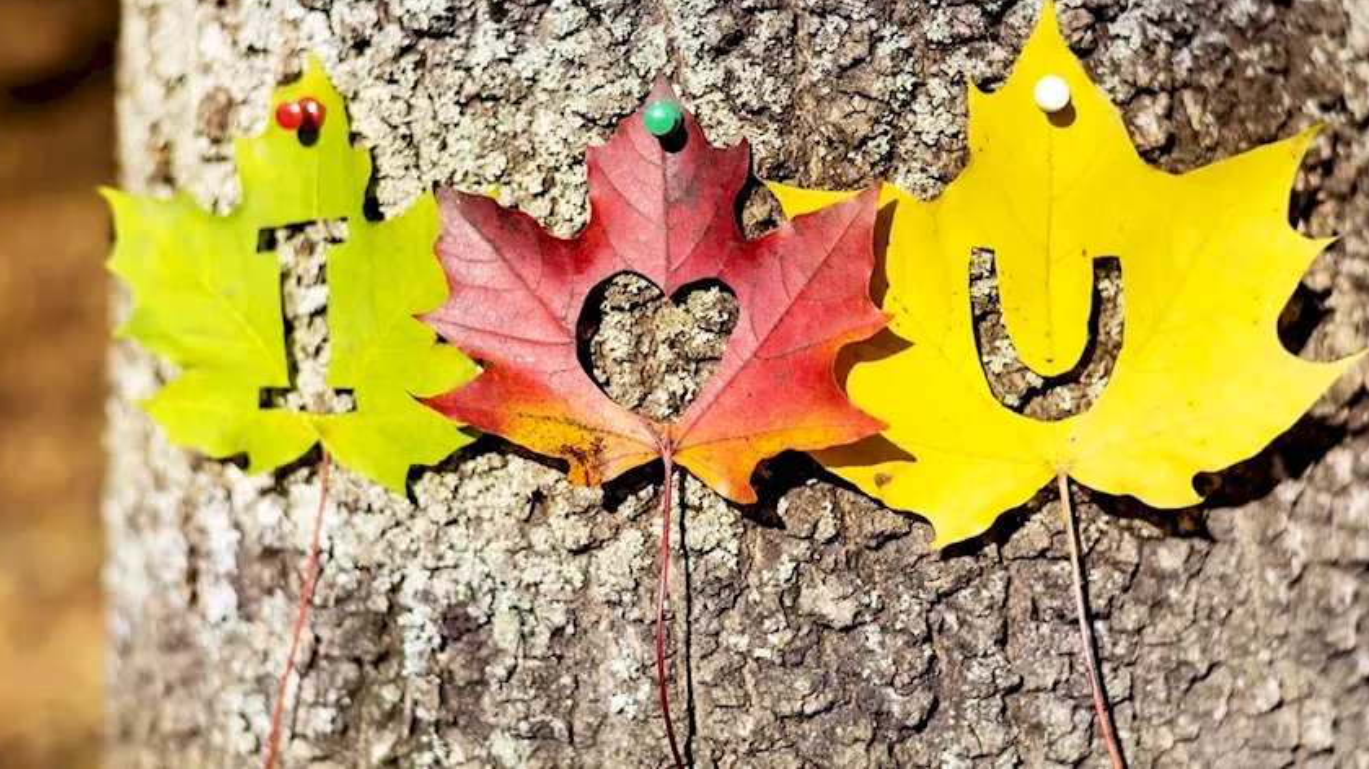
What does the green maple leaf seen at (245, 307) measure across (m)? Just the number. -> 0.091
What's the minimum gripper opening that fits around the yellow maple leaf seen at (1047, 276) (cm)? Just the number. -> 13.7
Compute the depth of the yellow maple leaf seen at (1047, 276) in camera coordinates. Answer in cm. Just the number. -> 29.4
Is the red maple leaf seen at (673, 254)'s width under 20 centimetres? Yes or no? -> yes
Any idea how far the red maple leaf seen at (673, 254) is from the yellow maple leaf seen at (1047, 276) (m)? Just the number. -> 0.087
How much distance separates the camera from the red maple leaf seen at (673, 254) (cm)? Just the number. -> 29.7
